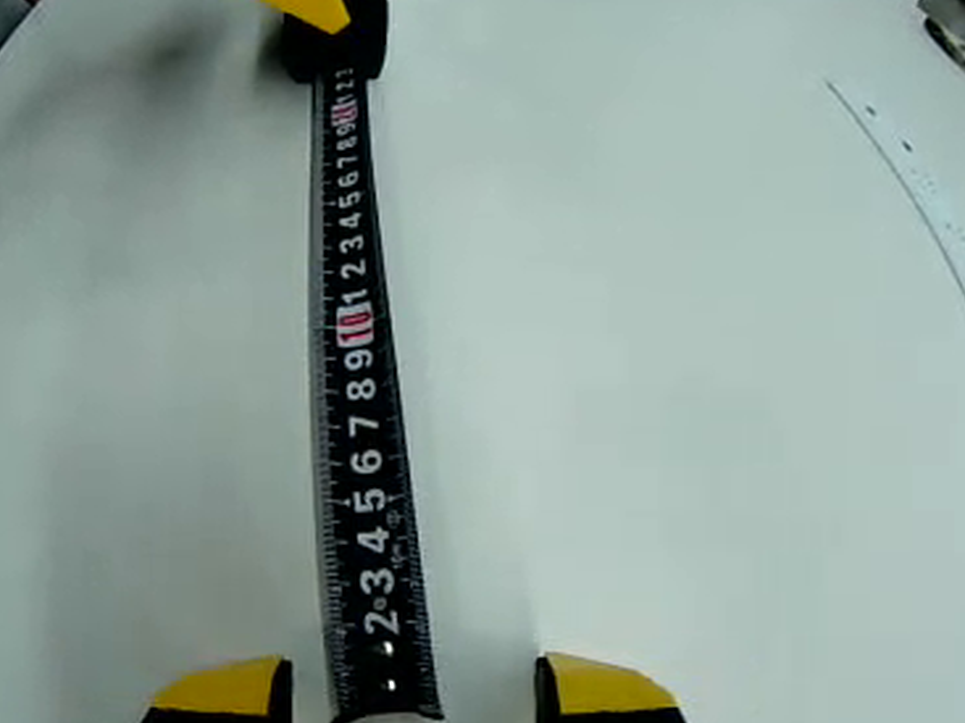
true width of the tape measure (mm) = 24
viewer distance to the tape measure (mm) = 118
